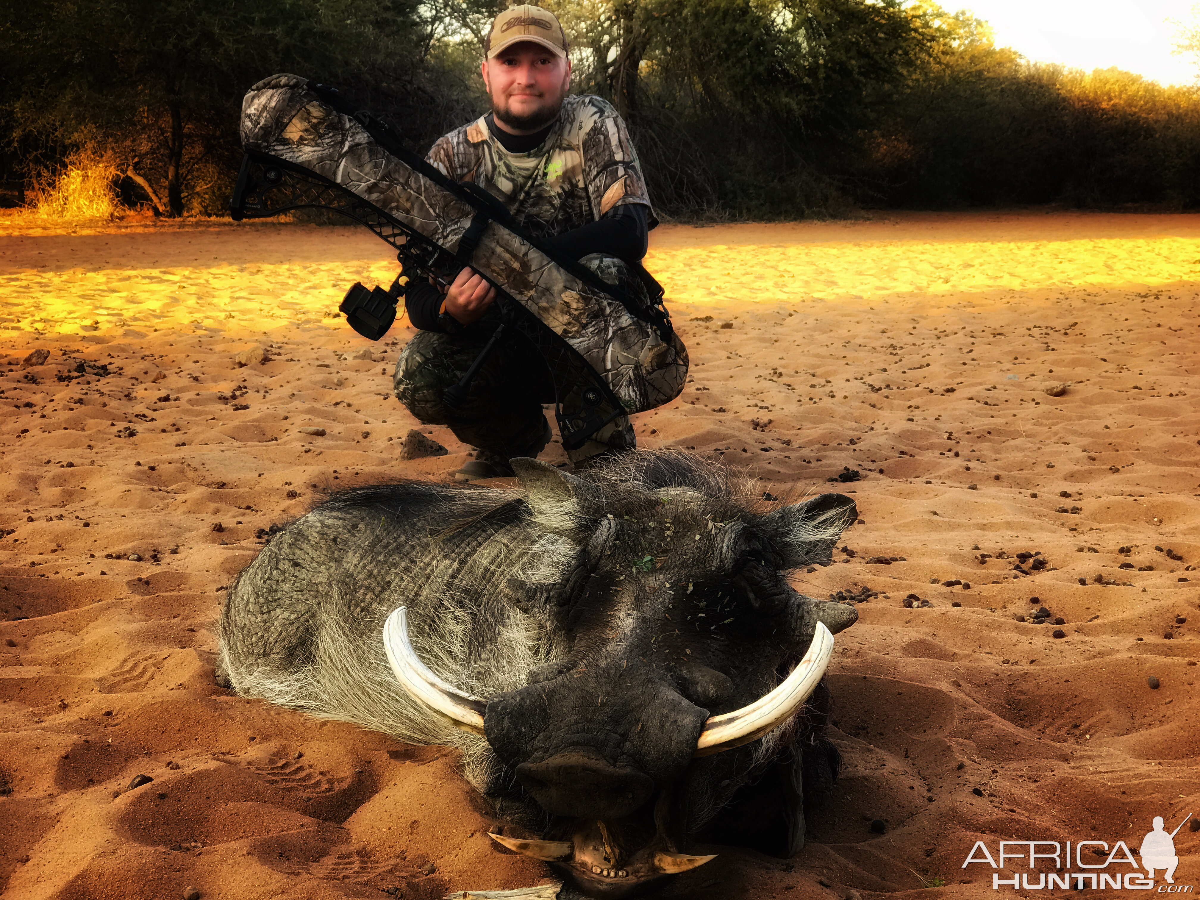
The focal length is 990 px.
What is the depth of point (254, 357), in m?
6.355
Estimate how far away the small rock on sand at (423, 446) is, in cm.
457.0
